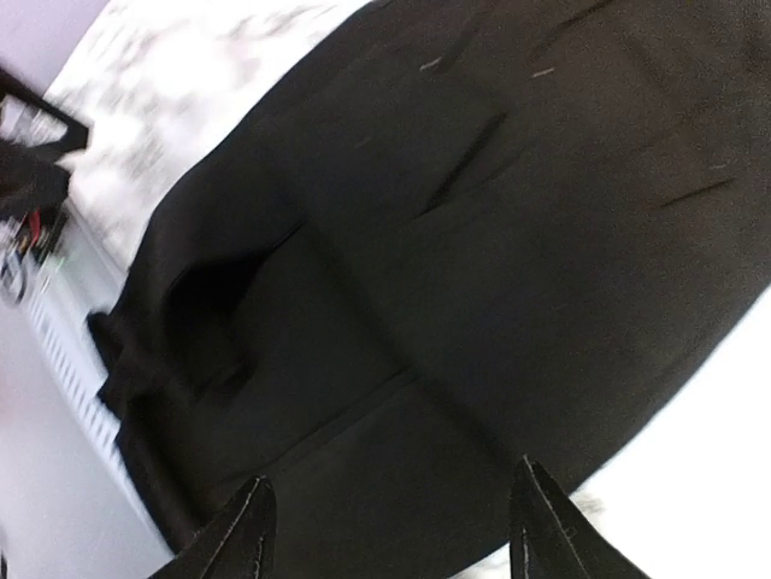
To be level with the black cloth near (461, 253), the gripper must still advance 10.3 centimetres.
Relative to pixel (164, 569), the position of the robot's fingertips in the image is higher.
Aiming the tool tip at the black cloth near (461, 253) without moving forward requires 3.7 centimetres right and 2.3 centimetres up.
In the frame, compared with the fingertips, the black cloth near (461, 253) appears higher.
